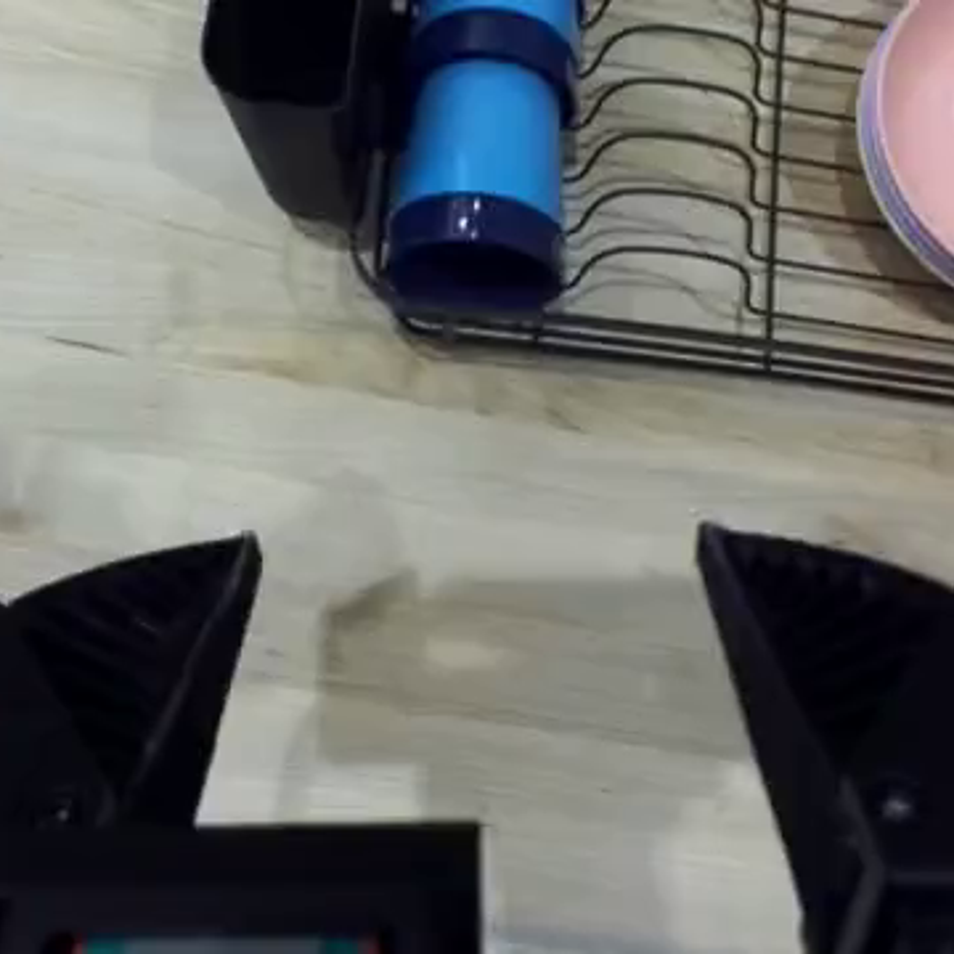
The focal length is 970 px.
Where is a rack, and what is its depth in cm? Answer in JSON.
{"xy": [745, 274], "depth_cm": 47.6}
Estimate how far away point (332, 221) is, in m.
0.467
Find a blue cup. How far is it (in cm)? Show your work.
Position in the image: (480, 210)
Opposite edges: (471, 302), (485, 62)
Size in the image = √((485 - 471)² + (302 - 62)²) = 240 px
Actual size ≈ 9.9 cm
Distance = focal length × actual size / size in the image = 970 × 9.9 / 240 = 40.0 cm
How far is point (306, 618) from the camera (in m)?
0.433
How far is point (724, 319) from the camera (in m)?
0.473
